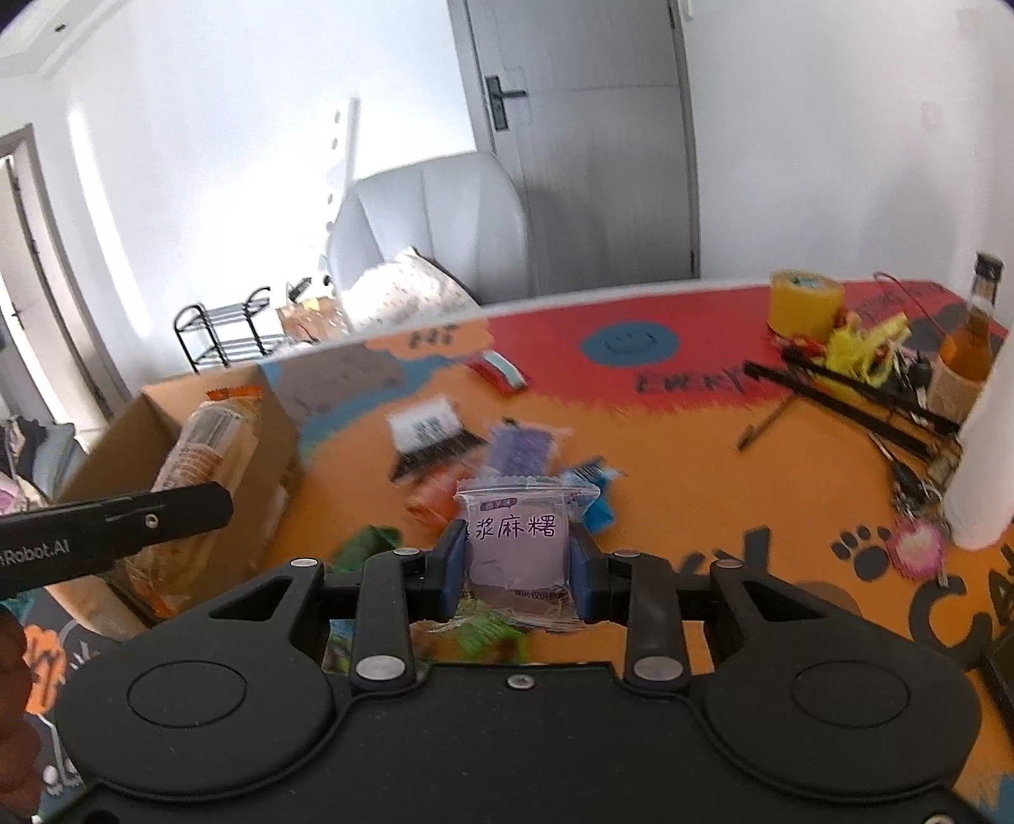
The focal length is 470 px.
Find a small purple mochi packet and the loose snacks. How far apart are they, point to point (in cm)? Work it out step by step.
Small purple mochi packet: pixel (517, 539), depth ≈ 13.0 cm
Loose snacks: pixel (507, 444), depth ≈ 30.5 cm
Difference across the image ≈ 1.9 cm
Depth difference = 30.5 − 13.0 = 17.5 cm
Straight-line distance = √(difference across the image² + depth difference²) = √(1.9² + 17.5²) = 17.6 cm
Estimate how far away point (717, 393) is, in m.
0.36
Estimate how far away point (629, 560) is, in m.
0.10
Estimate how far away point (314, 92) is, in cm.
144.3
